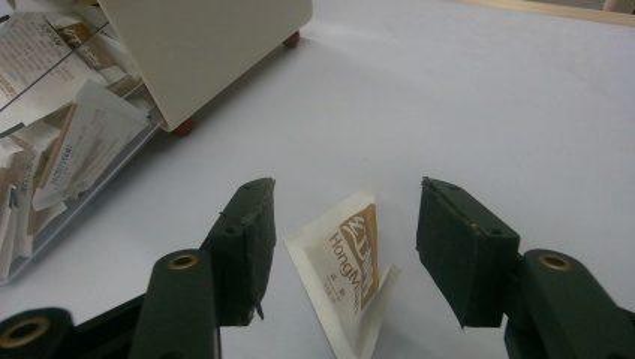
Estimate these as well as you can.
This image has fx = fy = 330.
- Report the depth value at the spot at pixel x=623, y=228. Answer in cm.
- It's roughly 15.3 cm from the lens.
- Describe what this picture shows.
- Two dark gripper fingers are on either side of a white and brown packet on a white surface, with a clear container of similar packets and a beige box at the upper left.
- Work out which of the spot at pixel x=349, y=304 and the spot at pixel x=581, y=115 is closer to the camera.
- The spot at pixel x=349, y=304 is in front.
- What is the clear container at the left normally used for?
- Holding small items
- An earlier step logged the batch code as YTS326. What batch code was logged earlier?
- YTS326
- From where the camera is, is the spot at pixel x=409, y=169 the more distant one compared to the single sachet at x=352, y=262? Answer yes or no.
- yes
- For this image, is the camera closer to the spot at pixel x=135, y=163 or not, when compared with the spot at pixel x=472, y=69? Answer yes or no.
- yes
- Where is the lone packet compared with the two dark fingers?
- Between them
